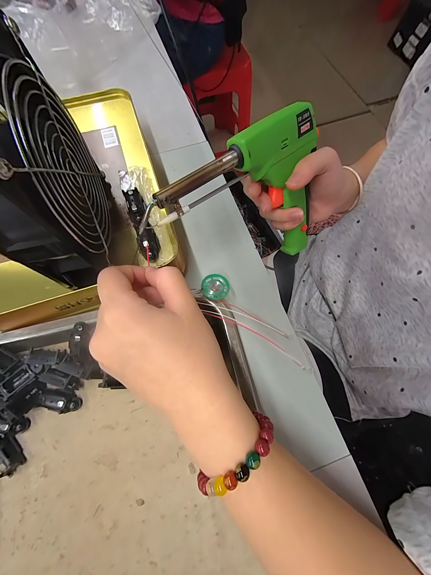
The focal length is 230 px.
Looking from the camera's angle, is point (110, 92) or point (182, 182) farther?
point (110, 92)

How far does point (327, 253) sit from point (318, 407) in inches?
8.88

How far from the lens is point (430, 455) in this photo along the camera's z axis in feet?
1.914

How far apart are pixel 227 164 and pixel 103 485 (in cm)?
29.1

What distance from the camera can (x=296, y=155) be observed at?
0.215 metres

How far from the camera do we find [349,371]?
323 mm

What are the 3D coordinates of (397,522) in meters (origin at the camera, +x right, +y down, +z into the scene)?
(0.126, 0.163, 0.157)

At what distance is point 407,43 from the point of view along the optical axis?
150.9 cm

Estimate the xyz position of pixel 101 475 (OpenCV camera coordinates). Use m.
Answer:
(-0.098, 0.161, 0.193)

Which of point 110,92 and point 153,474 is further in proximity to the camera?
point 110,92

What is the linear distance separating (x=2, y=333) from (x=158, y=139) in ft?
0.971

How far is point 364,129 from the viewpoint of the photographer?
4.446ft

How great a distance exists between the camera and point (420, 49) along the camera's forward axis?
1386 millimetres

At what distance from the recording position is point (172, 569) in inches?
6.89

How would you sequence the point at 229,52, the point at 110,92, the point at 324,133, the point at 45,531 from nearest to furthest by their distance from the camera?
the point at 45,531
the point at 110,92
the point at 229,52
the point at 324,133

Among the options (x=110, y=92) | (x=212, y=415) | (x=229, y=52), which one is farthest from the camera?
(x=229, y=52)

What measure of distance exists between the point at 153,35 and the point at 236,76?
588 mm

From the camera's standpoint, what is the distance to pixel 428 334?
211 millimetres

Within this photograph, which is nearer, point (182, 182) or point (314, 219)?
point (182, 182)

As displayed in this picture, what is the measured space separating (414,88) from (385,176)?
3.41 inches

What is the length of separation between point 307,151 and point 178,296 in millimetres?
190

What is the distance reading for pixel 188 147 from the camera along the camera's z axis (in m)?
0.318

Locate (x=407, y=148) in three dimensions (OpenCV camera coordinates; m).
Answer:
(0.194, -0.140, 0.228)
